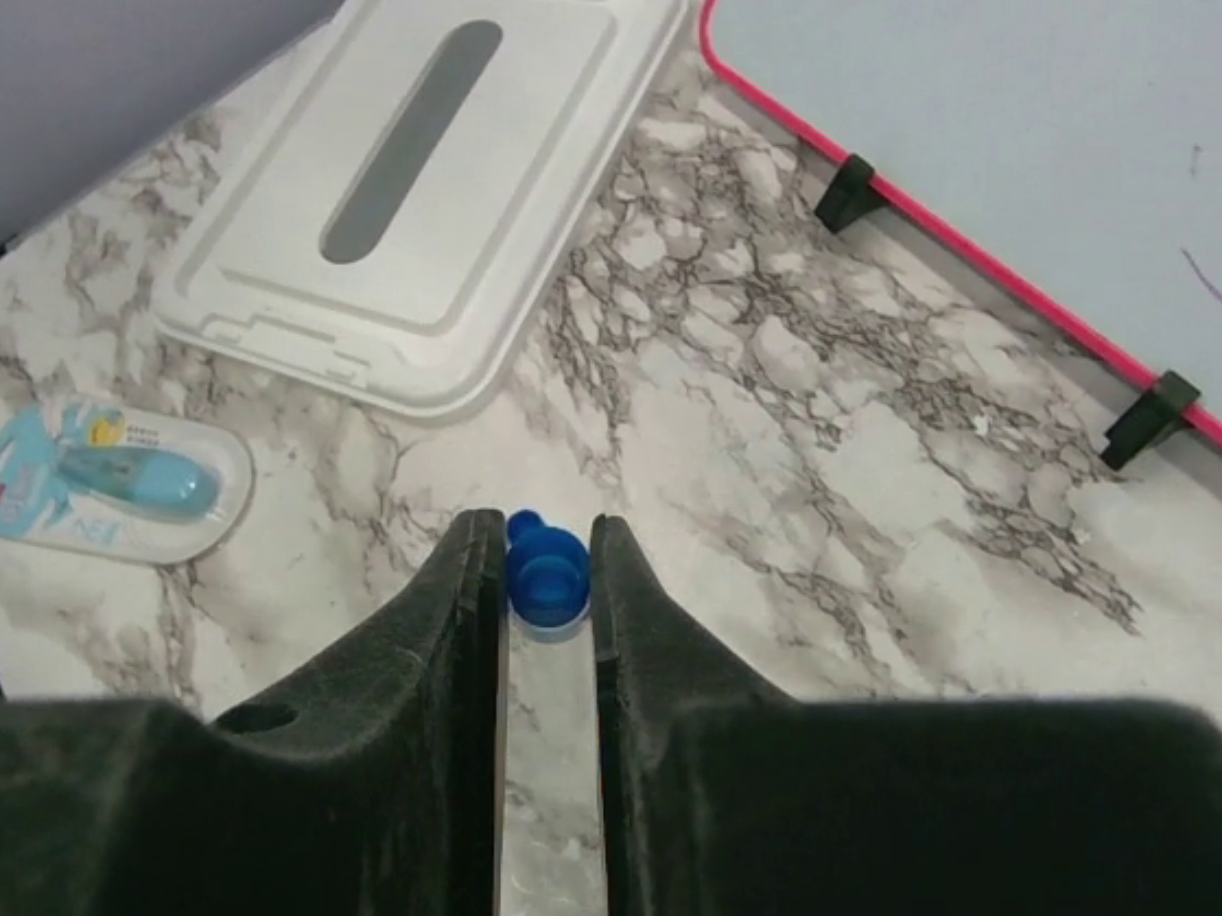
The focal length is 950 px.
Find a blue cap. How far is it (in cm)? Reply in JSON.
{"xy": [549, 562], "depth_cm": 13.8}
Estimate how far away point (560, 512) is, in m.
0.40
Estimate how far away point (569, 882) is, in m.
0.33
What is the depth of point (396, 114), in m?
0.52
